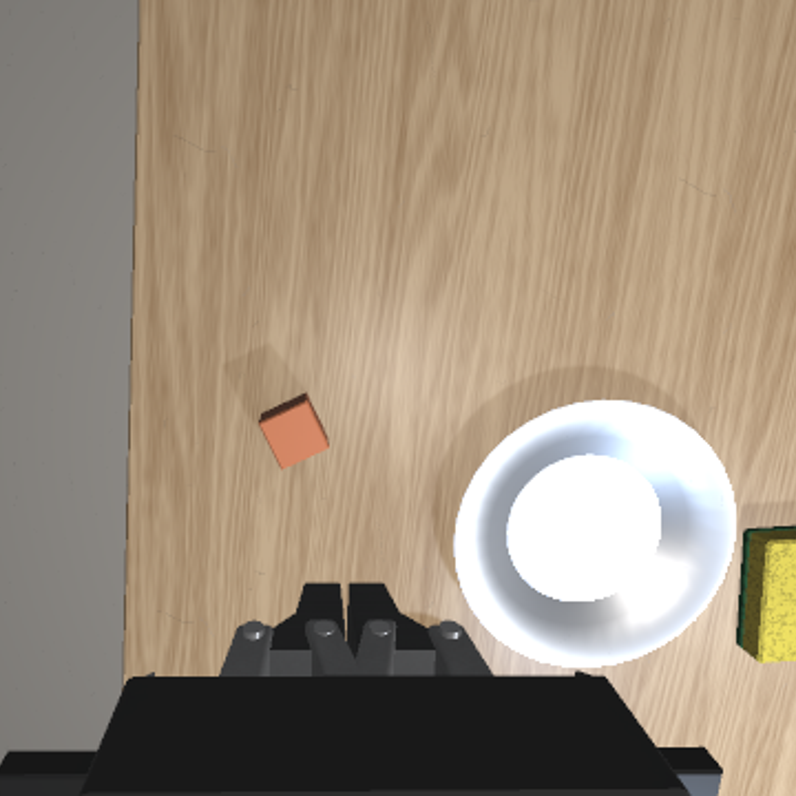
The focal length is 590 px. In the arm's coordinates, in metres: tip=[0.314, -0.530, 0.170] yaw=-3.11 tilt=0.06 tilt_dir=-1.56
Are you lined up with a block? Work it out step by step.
Block: at (292, 432)
Going straight down, the gripper lands at: (319, 426)
Offset right in the image: about -0.017 m
Offset up in the image: about -0.003 m
Image right, in the arm's axes = (cos(yaw), sin(yaw)) = (cos(-3.11), sin(-3.11)) = (-1.000, -0.032)
Image up, in the arm's axes = (-sin(yaw), cos(yaw)) = (0.032, -1.000)
Move = offset right * image right + offset up * image up = -0.017 * (-1.000, -0.032) + (-0.003) * (0.032, -1.000) = (0.017, 0.004) m
Target = tip + move = (0.314, -0.530) + (0.017, 0.004) = (0.331, -0.526) m
Length of the move = sqrt(0.017^2 + 0.004^2) = 0.017 m
Lined up (within 0.02 m)? 0.017 < 0.02, so yes
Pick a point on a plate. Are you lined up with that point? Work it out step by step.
Plate: at (595, 533)
Going straight down, the gripper lands at: (319, 426)
Offset right in the image: about 0.201 m
Offset up in the image: about -0.085 m
Image right, in the arm's axes = (cos(yaw), sin(yaw)) = (cos(-3.11), sin(-3.11)) = (-1.000, -0.032)
Image up, in the arm's axes = (-sin(yaw), cos(yaw)) = (0.032, -1.000)
Move = offset right * image right + offset up * image up = 0.201 * (-1.000, -0.032) + (-0.085) * (0.032, -1.000) = (-0.204, 0.079) m
Target = tip + move = (0.314, -0.530) + (-0.204, 0.079) = (0.110, -0.451) m
Length of the move = sqrt((-0.204)^2 + 0.079^2) = 0.219 m
Lined up (within 0.02 m)? 0.219 >= 0.02, so no
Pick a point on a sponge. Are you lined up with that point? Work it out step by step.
Sponge: at (792, 593)
Going straight down, the gripper lands at: (319, 426)
Offset right in the image: about 0.334 m
Offset up in the image: about -0.122 m
Image right, in the arm's axes = (cos(yaw), sin(yaw)) = (cos(-3.11), sin(-3.11)) = (-1.000, -0.032)
Image up, in the arm's axes = (-sin(yaw), cos(yaw)) = (0.032, -1.000)
Move = offset right * image right + offset up * image up = 0.334 * (-1.000, -0.032) + (-0.122) * (0.032, -1.000) = (-0.338, 0.111) m
Target = tip + move = (0.314, -0.530) + (-0.338, 0.111) = (-0.024, -0.419) m
Length of the move = sqrt((-0.338)^2 + 0.111^2) = 0.356 m
Lined up (within 0.02 m)? 0.356 >= 0.02, so no
